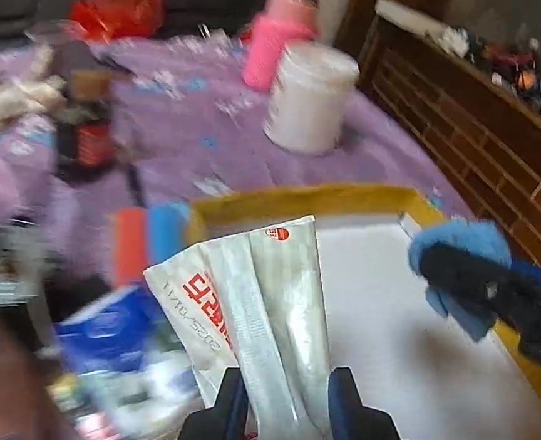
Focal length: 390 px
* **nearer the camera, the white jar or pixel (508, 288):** pixel (508, 288)
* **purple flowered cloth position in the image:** (197, 121)
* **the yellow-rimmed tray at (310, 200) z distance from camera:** 316mm
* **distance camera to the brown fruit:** brown fruit not found
